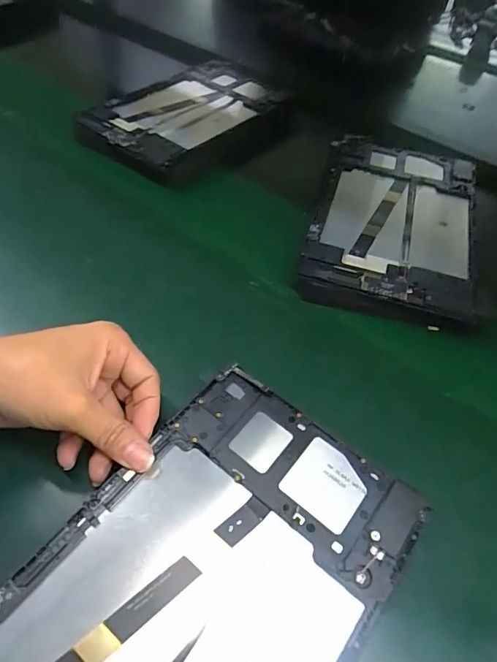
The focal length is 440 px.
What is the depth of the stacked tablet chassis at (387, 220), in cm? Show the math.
Edges: (368, 137), (368, 312)
True size ~ 17.0 cm
Size in pixels = 312 - 137 = 175 px
Distance from the camera = focal length * true size / size in pixels = 440 * 17.0 / 175 = 42.7 cm
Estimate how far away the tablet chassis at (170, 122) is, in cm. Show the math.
Edges: (75, 134), (290, 96)
True size ~ 27.1 cm
Size in pixels = sqrt((290 - 75)**2 + (134 - 96)**2) = 218 px
Distance from the camera = focal length * true size / size in pixels = 440 * 27.1 / 218 = 54.7 cm
